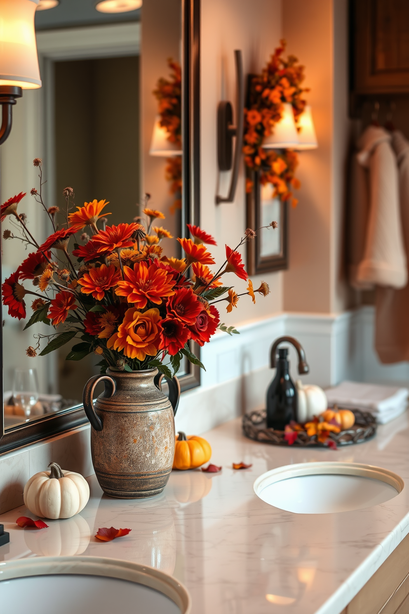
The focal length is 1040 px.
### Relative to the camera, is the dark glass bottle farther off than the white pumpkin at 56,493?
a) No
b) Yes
b

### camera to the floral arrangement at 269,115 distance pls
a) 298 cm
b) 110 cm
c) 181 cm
a

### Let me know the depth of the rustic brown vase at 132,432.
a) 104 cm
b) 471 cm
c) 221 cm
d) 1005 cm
c

